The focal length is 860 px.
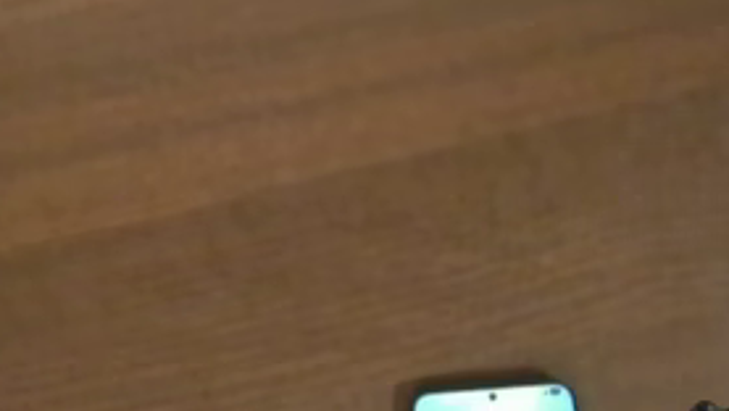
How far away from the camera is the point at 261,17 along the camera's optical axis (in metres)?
0.438

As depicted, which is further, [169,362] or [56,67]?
[56,67]

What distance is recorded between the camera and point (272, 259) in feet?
1.339

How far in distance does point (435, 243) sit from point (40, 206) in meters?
0.191

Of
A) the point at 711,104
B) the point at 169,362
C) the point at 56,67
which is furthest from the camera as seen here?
the point at 711,104

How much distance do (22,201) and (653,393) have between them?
1.022 feet

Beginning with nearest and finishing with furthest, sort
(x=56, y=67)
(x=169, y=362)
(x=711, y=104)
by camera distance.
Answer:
(x=169, y=362)
(x=56, y=67)
(x=711, y=104)

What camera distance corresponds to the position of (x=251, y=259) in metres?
0.407

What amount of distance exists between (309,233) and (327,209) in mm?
15

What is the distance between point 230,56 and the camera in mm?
430

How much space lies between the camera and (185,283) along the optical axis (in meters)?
0.400

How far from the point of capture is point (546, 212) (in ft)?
1.411

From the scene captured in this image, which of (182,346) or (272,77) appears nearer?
(182,346)

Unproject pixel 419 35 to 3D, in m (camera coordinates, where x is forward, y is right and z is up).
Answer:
(0.445, 0.028, 0.088)

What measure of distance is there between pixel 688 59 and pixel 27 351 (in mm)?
362

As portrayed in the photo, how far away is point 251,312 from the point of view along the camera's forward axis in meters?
0.401

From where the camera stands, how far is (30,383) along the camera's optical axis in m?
0.381

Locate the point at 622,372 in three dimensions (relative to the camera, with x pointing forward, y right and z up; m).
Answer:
(0.415, 0.119, -0.077)

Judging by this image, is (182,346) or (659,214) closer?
(182,346)

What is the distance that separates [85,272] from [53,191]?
4.4cm

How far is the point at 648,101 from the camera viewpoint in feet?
1.479

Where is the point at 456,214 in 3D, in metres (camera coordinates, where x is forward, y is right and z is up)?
(0.424, 0.043, -0.004)

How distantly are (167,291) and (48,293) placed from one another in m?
0.055
